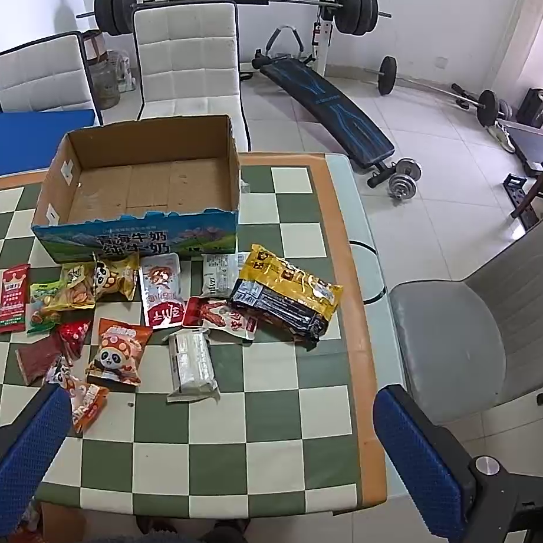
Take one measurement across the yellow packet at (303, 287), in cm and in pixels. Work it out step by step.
Real size ≈ 16.5 cm
Edge pixels: (246, 260), (338, 304)
Apparent size = √((338 - 246)² + (304 - 260)²) = 102 px
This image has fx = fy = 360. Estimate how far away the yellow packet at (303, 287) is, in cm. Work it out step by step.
Distance from the camera = focal length × real size / apparent size = 360 × 16.5 / 102 = 58.2 cm
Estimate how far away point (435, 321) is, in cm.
87.0
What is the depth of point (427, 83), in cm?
242.6
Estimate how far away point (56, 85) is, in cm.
110.4
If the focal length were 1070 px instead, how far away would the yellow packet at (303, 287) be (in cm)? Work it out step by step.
Distance from the camera = focal length × real size / apparent size = 1070 × 16.5 / 102 = 173.1 cm
